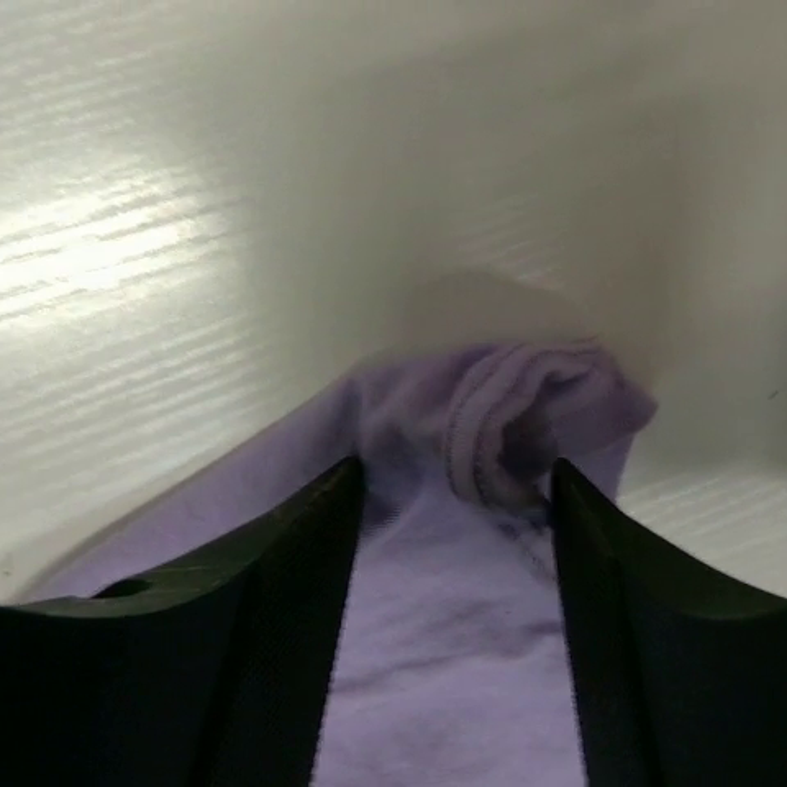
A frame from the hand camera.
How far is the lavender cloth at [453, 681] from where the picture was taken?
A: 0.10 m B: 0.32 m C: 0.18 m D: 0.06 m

C

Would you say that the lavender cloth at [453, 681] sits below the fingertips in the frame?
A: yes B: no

A

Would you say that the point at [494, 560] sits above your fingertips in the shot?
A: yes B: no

B

